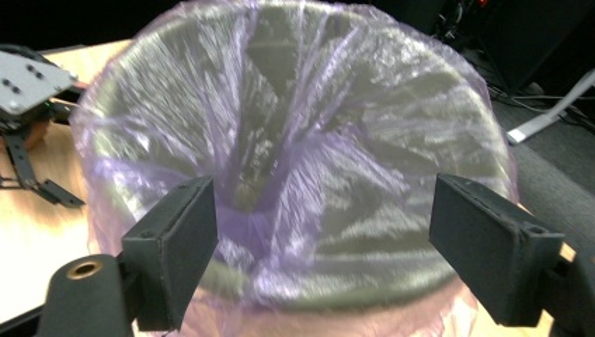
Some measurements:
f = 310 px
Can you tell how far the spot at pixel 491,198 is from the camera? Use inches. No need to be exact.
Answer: 3
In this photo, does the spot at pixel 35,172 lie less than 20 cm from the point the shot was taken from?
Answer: nope
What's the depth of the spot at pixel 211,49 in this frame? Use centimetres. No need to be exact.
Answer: 20
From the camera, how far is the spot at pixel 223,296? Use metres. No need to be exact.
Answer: 0.10
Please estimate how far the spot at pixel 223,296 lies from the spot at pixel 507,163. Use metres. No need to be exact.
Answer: 0.15
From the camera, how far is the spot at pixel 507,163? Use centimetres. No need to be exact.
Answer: 16
